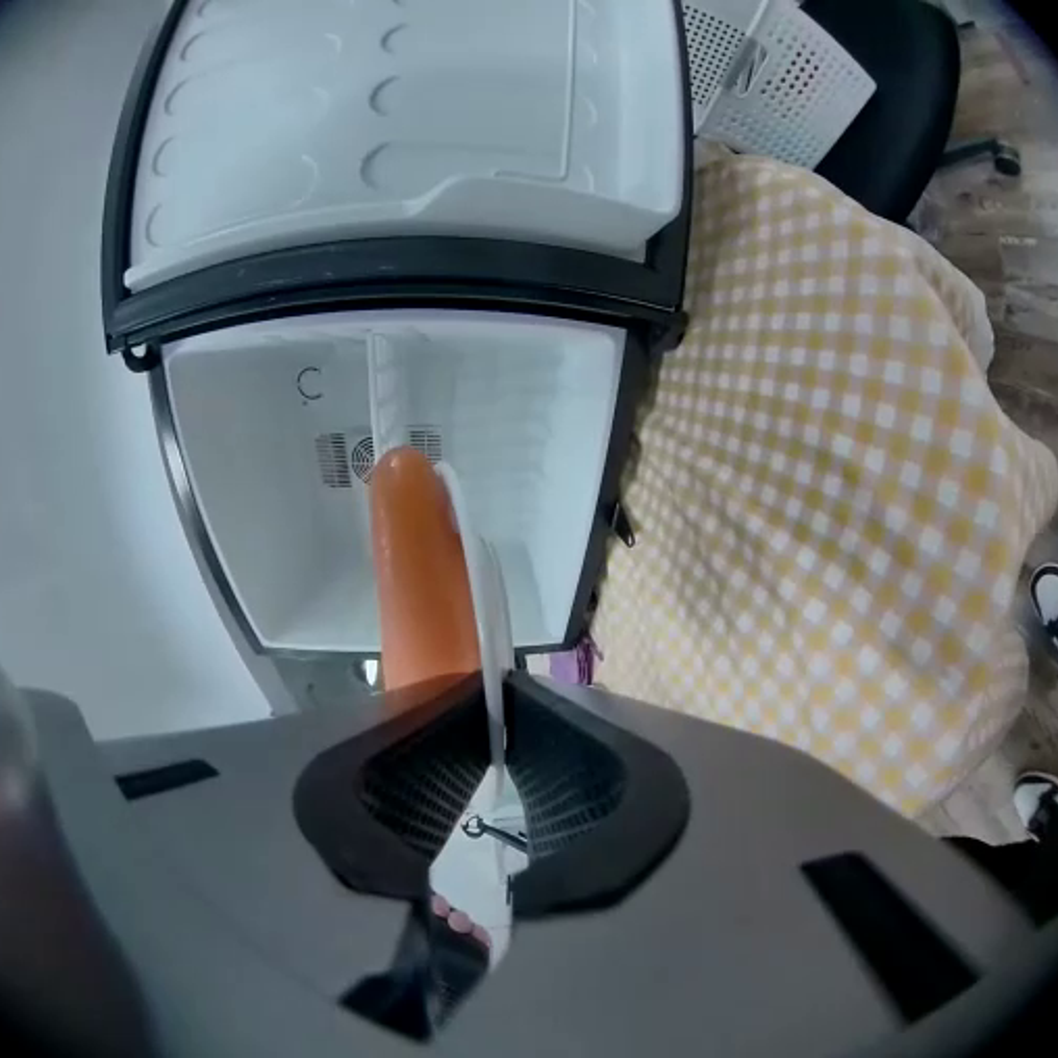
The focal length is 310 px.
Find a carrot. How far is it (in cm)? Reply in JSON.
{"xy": [419, 575], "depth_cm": 11.0}
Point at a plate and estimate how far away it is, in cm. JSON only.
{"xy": [486, 607], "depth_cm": 10.7}
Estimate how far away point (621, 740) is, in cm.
6.4
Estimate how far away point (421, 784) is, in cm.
7.0
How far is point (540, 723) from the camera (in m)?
0.085
